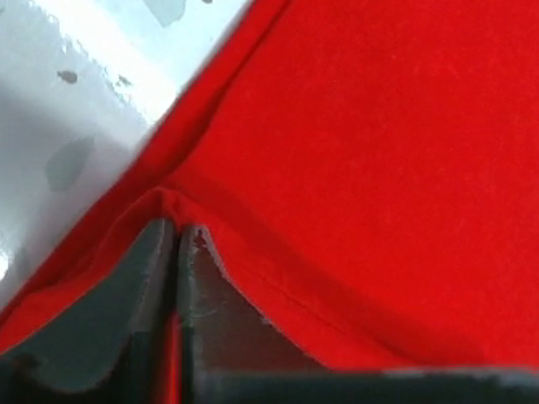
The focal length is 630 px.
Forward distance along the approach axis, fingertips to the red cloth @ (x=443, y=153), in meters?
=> 0.065
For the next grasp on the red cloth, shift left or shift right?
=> right
